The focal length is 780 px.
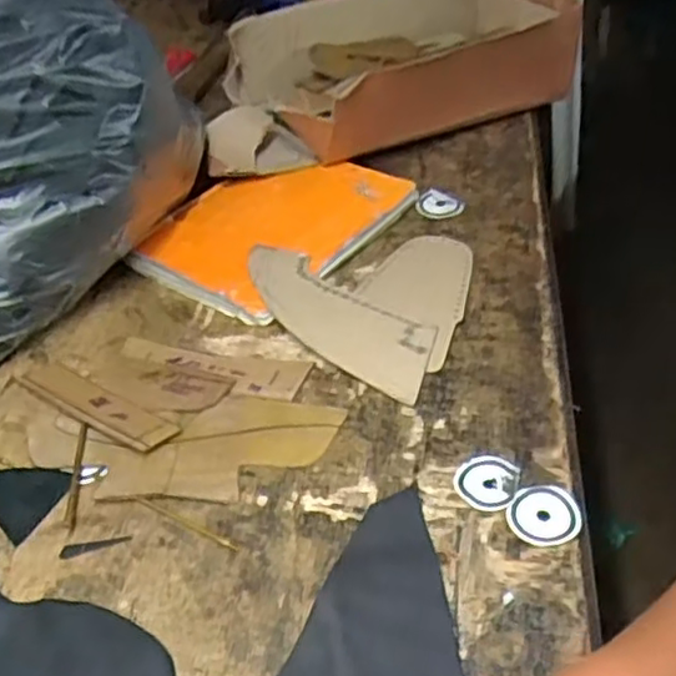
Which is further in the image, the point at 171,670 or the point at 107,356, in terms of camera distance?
the point at 107,356

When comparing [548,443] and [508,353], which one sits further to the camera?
[508,353]

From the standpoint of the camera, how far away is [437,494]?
1.412ft

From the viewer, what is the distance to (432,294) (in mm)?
559

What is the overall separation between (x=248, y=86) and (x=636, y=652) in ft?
2.134

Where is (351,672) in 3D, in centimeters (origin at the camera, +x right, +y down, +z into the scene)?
(0.6, 15.5, 34.7)

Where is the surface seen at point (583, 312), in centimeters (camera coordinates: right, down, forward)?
(55.5, -5.5, 176.1)

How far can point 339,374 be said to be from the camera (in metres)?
0.506

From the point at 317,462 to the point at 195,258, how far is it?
21.1cm

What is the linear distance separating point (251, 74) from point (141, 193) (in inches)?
11.18

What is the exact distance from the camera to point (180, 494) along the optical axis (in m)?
0.438

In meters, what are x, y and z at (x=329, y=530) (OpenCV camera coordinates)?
(-0.004, 0.104, 0.415)

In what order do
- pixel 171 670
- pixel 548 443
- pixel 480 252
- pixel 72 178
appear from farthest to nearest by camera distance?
pixel 480 252
pixel 72 178
pixel 548 443
pixel 171 670

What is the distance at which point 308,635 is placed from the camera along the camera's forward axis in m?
0.364

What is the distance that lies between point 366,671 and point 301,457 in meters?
0.141

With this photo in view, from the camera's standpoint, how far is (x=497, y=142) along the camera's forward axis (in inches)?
29.10

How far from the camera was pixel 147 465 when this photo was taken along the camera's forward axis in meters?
0.455

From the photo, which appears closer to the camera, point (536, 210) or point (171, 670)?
point (171, 670)

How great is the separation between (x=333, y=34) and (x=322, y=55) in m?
0.038

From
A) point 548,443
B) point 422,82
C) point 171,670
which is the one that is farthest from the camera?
point 422,82

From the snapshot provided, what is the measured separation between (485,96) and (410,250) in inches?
7.74

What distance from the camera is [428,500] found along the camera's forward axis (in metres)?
0.427

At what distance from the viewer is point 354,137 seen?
2.204 feet
